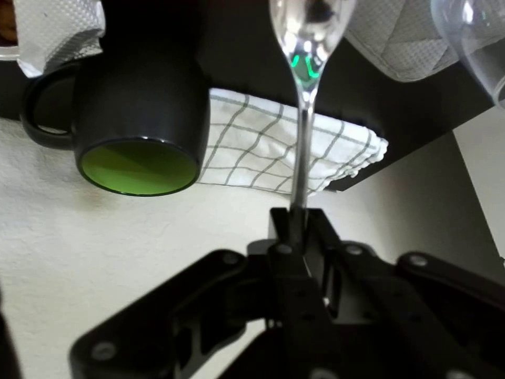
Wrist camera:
how wide would u say the dark mug is
Answer in cm.
Answer:
13.4 cm
Distance of the dark mug at (137, 136) relative to the metal spoon at (310, 21), in cm?
Answer:
13.4 cm
Depth-wise, the dark mug or the metal spoon: which comes first?
Answer:
the metal spoon
